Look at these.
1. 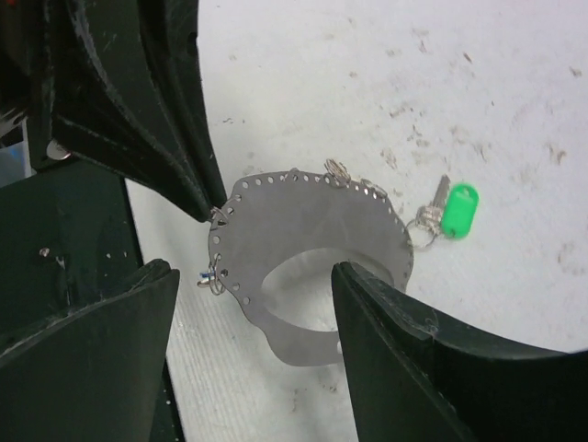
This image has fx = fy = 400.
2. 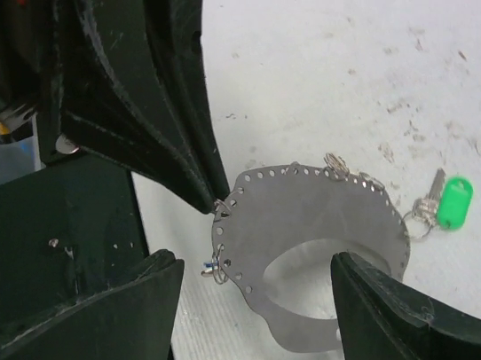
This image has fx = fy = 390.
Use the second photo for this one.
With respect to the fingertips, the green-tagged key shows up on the right side of the frame.
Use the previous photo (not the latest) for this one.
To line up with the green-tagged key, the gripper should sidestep right.
